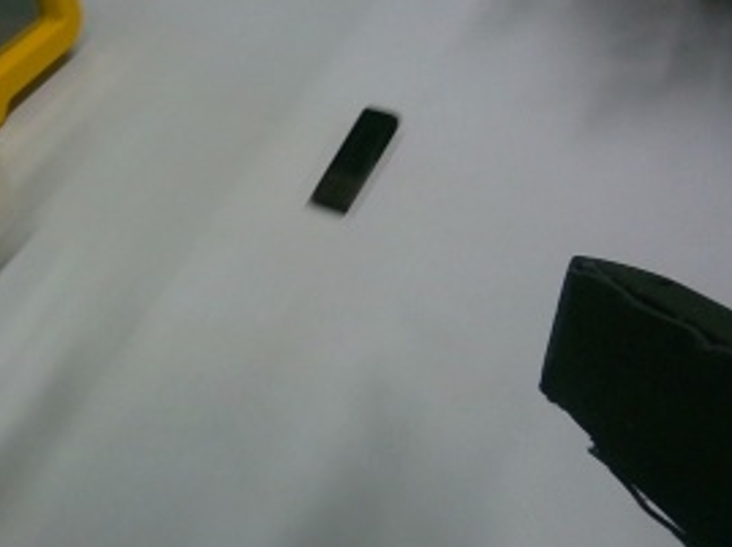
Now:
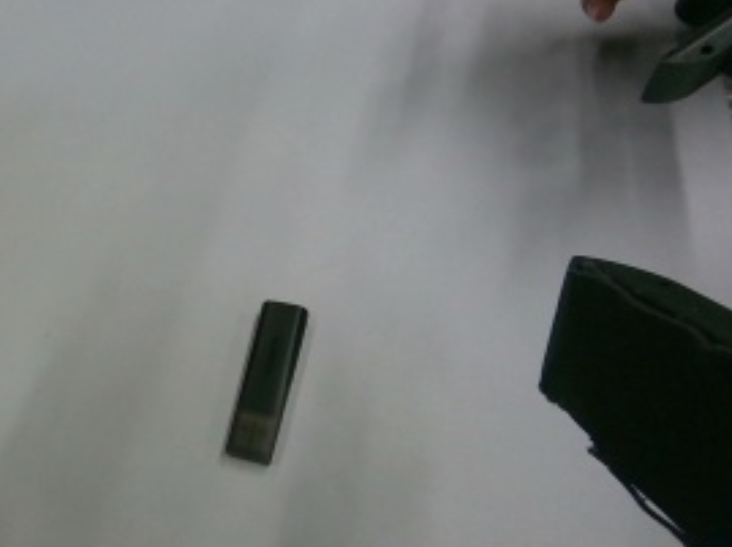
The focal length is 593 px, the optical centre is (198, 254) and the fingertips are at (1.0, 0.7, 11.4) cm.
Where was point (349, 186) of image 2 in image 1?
[450, 53]
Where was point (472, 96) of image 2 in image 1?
[578, 9]
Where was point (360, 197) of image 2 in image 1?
[458, 61]
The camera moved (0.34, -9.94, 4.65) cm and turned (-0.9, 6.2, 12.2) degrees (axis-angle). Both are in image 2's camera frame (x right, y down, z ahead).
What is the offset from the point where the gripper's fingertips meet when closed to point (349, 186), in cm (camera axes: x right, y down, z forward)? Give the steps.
In image 1: (450, 53)
Lens distortion: small
Corrected for the turn = (450, 53) rotated by (0.9, -6.2, -12.2) degrees = (332, 9)
Parallax in y = 9 - 186 = -177 px
Pixels from centre = 9 - 254 = -245 px
Depth = (focal length * move down - pixels from centre * move ahead) / parallax = (593 * (-9.94) - (-245) * 4.65) / (-177) = (-5894.42 - (-1139.25)) / (-177) = -4755.17 / (-177) = 26.9 cm
Right of the camera = (x - centre x) * depth / focal length = (349 - 198) * 26.9 / 593 = 6.8 cm
Down from the camera = (y - centre y) * depth / focal length = (186 - 254) * 26.9 / 593 = -3.1 cm
Offset = (right, down, depth) - fingertips = (6.8, -3.1, 26.9) - (1.0, 0.7, 11.4) = (5.8, -3.8, 15.5) cm
If I closed now, would that point be between the fingertips? no
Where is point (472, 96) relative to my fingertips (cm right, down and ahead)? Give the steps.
In image 1: (578, 9)
Lens distortion: small
Corrected for the turn = (578, 9) rotated by (0.9, -6.2, -12.2) degrees = (439, -53)
Parallax in y = -53 - 96 = -149 px
Pixels from centre = -53 - 254 = -307 px
Depth = (focal length * move down - pixels from centre * move ahead) / parallax = (593 * (-9.94) - (-307) * 4.65) / (-149) = (-5894.42 - (-1427.55)) / (-149) = -4466.87 / (-149) = 30.0 cm
Right of the camera = (x - centre x) * depth / focal length = (472 - 198) * 30.0 / 593 = 13.9 cm
Down from the camera = (y - centre y) * depth / focal length = (96 - 254) * 30.0 / 593 = -8.0 cm
Offset = (right, down, depth) - fingertips = (13.9, -8.0, 30.0) - (1.0, 0.7, 11.4) = (12.9, -8.7, 18.6) cm
If I closed now, would that point be between the fingertips? no
